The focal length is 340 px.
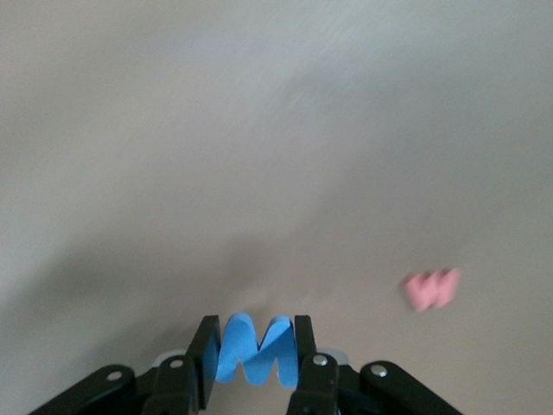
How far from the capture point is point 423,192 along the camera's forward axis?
0.24 metres

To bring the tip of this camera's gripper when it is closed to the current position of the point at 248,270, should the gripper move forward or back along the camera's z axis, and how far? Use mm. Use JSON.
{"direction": "forward", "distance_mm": 61}

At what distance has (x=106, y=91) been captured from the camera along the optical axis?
0.654 feet

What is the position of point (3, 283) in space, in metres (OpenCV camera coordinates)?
(-0.169, 0.046, 0.204)

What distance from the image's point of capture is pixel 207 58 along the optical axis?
0.675 ft

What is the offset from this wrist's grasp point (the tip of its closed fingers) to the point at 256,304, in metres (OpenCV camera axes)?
(-0.004, 0.006, 0.064)

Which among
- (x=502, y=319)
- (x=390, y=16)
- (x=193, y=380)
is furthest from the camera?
(x=502, y=319)

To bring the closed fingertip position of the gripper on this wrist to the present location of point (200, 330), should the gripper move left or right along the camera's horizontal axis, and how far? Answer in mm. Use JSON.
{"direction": "left", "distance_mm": 23}

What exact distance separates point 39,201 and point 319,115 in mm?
182

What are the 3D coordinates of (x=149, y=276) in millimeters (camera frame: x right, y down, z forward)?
(-84, 44, 216)

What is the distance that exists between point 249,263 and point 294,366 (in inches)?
3.34

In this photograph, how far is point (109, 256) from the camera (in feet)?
0.69

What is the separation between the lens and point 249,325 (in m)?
0.15

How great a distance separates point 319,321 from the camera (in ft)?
0.78

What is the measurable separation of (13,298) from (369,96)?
0.857 feet

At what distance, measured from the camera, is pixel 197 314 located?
0.22 m

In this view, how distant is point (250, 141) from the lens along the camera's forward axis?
21.5 cm

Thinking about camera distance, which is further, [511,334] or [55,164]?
[511,334]

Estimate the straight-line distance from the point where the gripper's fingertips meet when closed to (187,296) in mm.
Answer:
75

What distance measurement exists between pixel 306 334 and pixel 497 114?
0.698 feet

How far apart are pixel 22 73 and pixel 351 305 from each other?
253 millimetres

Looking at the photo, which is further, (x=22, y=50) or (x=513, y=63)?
(x=513, y=63)

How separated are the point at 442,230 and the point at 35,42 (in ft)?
0.94

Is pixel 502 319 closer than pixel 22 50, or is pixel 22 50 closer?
pixel 22 50

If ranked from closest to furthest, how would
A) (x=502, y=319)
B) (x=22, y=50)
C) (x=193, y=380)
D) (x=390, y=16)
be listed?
(x=193, y=380)
(x=22, y=50)
(x=390, y=16)
(x=502, y=319)

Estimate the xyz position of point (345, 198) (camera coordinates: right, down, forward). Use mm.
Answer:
(45, -7, 228)

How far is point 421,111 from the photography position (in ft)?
0.75
